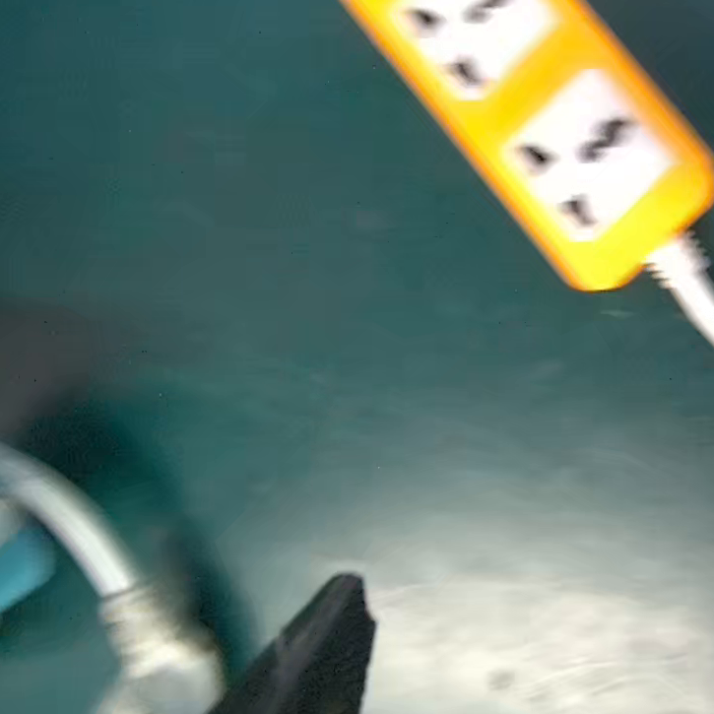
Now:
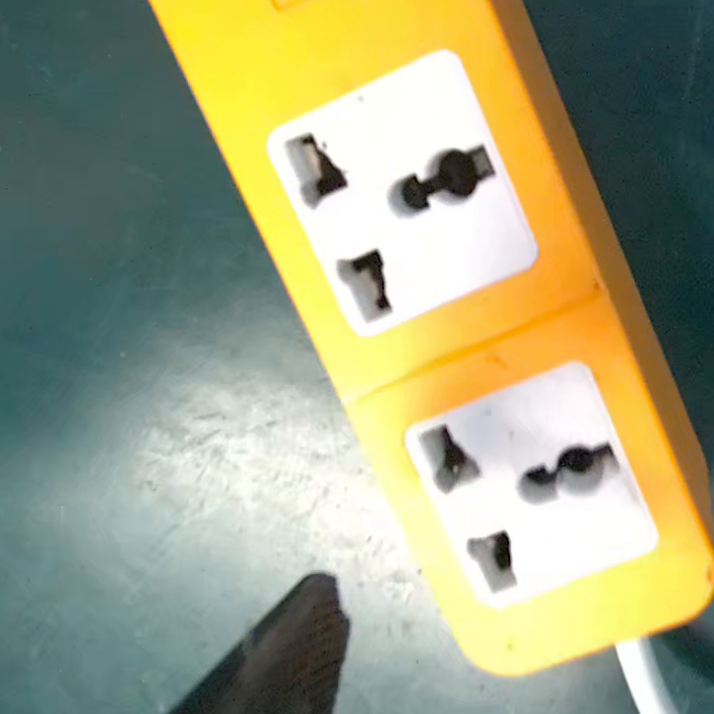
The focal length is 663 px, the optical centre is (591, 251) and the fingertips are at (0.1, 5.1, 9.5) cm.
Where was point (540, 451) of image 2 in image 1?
[585, 131]
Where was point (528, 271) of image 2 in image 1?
[547, 29]
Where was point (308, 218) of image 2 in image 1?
[421, 44]
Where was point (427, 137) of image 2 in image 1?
out of view
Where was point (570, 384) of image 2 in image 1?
[591, 84]
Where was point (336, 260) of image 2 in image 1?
[441, 64]
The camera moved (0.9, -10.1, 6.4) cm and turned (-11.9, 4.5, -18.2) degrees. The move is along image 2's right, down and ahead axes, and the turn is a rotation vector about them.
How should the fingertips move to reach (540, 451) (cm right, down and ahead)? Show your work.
Same point in image 1: (585, 131)
Lens distortion: small
Corrected for the turn = (585, 131) rotated by (11.9, -4.5, 18.2) degrees = (594, -21)
Shift in y = -21 - 451 = -472 px
Pixels from centre = -21 - 251 = -272 px
Depth = (focal length * move down - pixels from centre * move ahead) / shift = (663 * (-10.1) - (-272) * 6.4) / (-472) = (-6696.3 - (-1740.8)) / (-472) = -4955.5 / (-472) = 10.5 cm
Right of the camera ~ -0.8 cm
Down from the camera ~ 3.0 cm
Offset = (right, down, depth) - fingertips = (-0.8, 3.0, 10.5) - (0.1, 5.1, 9.5) = (-0.9, -2.1, 1.0) cm
Between the fingers? no
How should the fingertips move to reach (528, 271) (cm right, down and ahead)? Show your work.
Same point in image 1: (547, 29)
Lens distortion: small
Corrected for the turn = (547, 29) rotated by (11.9, -4.5, 18.2) degrees = (591, -149)
Shift in y = -149 - 271 = -420 px
Pixels from centre = -149 - 251 = -400 px
Depth = (focal length * move down - pixels from centre * move ahead) / shift = (663 * (-10.1) - (-400) * 6.4) / (-420) = (-6696.3 - (-2560)) / (-420) = -4136.3 / (-420) = 9.8 cm
Right of the camera = (x - centre x) * depth / focal length = (528 - 591) * 9.8 / 663 = -0.9 cm
Down from the camera = (y - centre y) * depth / focal length = (271 - 251) * 9.8 / 663 = 0.3 cm
Offset = (right, down, depth) - fingertips = (-0.9, 0.3, 9.8) - (0.1, 5.1, 9.5) = (-1.0, -4.8, 0.3) cm
Between the fingers? no
